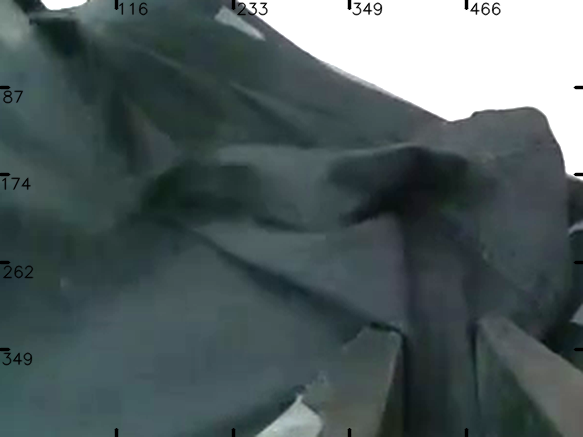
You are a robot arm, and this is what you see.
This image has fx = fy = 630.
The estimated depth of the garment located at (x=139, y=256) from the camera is 13.8 centimetres.
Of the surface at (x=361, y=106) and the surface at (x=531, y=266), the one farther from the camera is the surface at (x=361, y=106).
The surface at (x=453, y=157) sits 12.0 centimetres from the camera.
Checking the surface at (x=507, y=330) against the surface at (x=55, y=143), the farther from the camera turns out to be the surface at (x=55, y=143).
